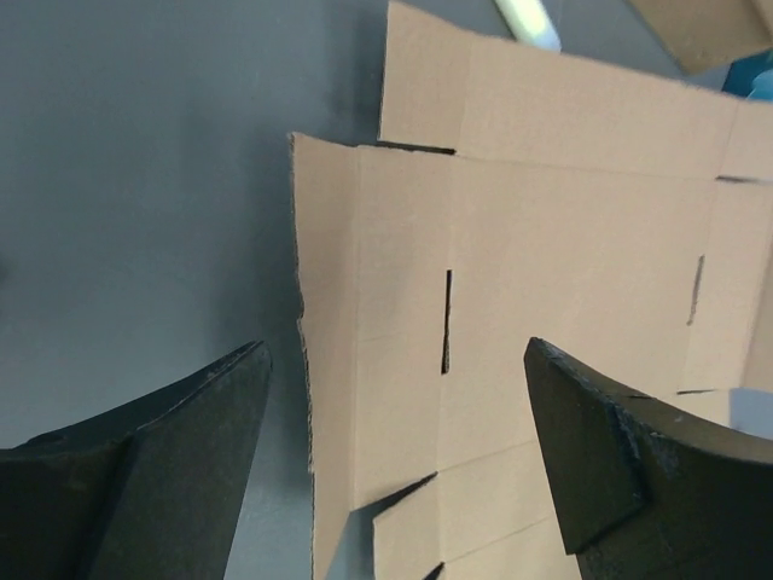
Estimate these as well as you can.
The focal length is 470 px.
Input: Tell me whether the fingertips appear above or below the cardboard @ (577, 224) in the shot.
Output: The fingertips appear below the cardboard @ (577, 224) in the shot.
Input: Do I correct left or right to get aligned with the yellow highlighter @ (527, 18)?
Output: Should be right.
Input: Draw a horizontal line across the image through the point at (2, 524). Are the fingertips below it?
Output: No.
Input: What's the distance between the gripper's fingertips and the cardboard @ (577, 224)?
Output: 21.1 cm away.
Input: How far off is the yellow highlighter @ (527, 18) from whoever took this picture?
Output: It's roughly 26.8 cm from the lens.
